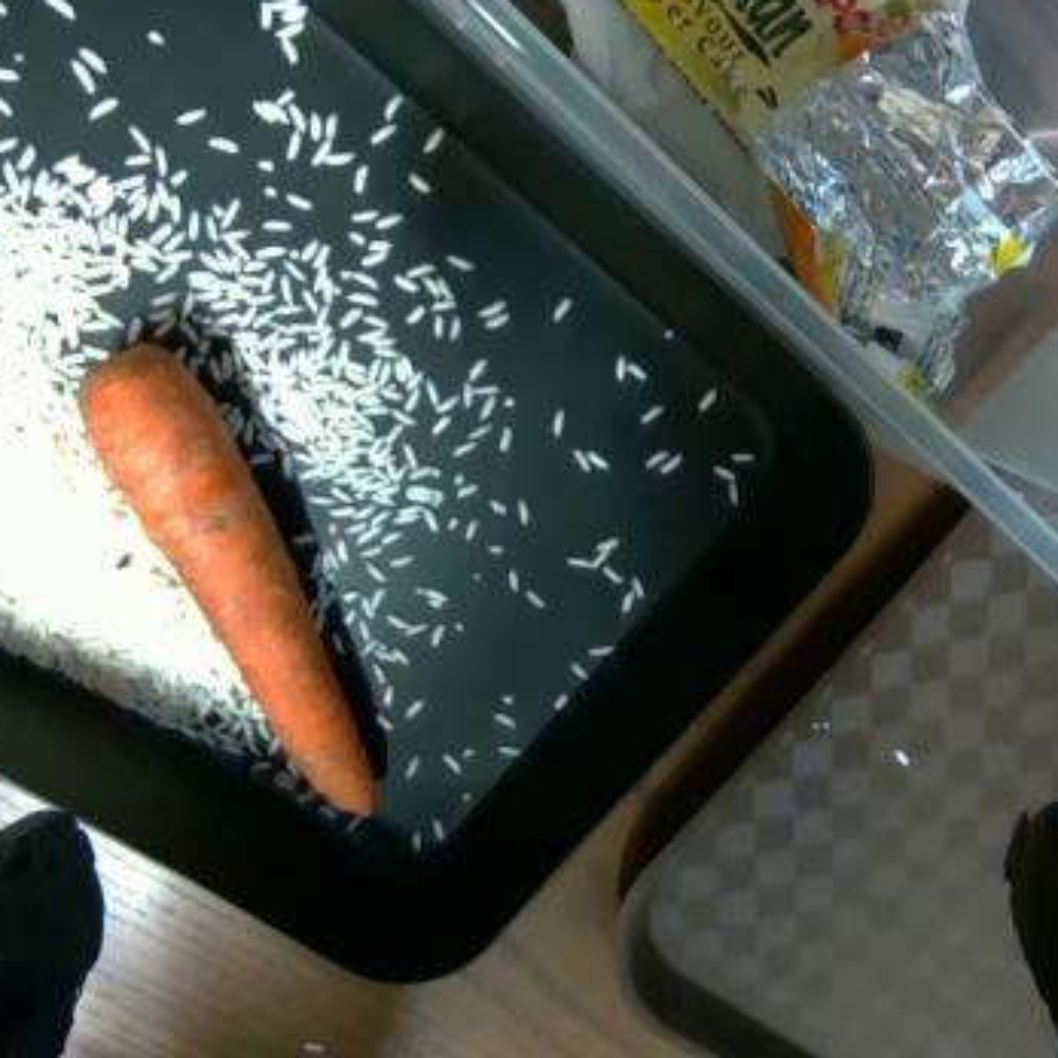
Query: Does the orange carrot measure wider than 2 inches across? Format: JSON
Result: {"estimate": false}
Query: From end to end, how long is the orange carrot? I need it in inches. Format: JSON
Result: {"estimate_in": 5}
Query: For this image, determine the depth of the black tray. I need it in inches. Format: JSON
Result: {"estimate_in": 11}
Query: the depth at the orange carrot? I need it in inches. Format: JSON
Result: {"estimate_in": 9}
